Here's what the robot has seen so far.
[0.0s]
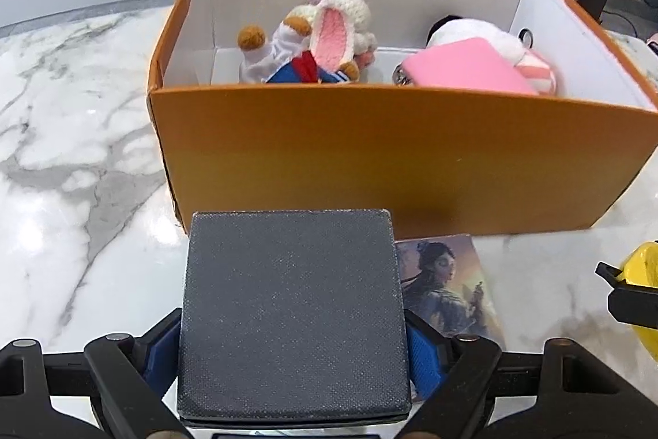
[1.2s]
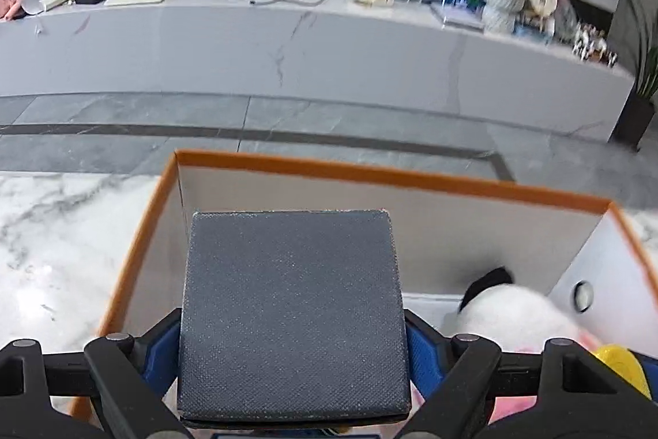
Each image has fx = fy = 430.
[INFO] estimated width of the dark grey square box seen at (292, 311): 61 mm
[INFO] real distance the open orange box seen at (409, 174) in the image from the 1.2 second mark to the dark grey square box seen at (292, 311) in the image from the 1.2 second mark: 139 mm
